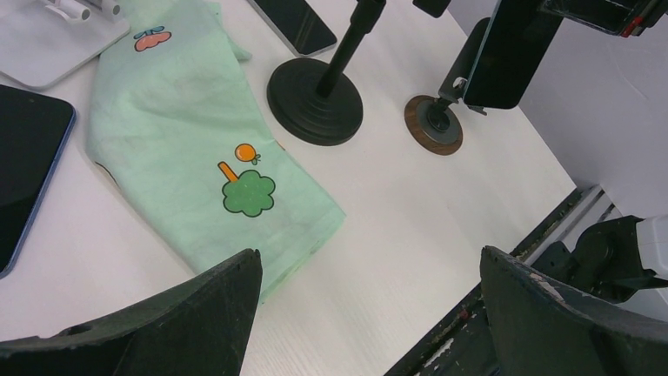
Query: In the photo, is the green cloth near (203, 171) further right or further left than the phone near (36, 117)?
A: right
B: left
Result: A
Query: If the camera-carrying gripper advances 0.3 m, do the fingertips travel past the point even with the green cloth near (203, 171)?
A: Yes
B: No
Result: A
